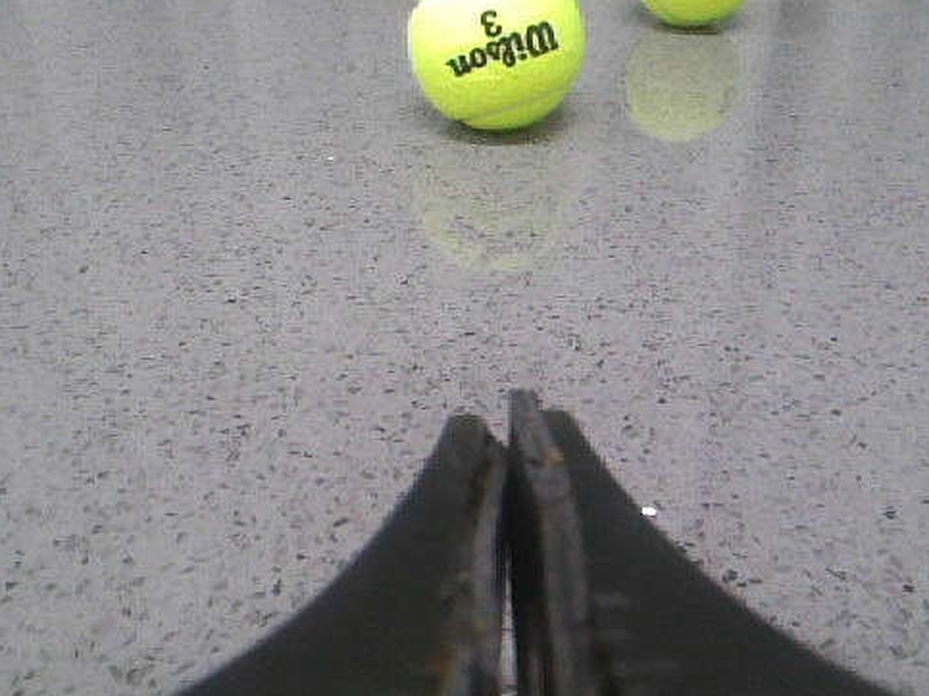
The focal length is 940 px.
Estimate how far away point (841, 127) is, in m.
0.39
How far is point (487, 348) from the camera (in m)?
0.25
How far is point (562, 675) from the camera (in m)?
0.08
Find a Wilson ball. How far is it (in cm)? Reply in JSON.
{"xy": [497, 35], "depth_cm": 34.3}
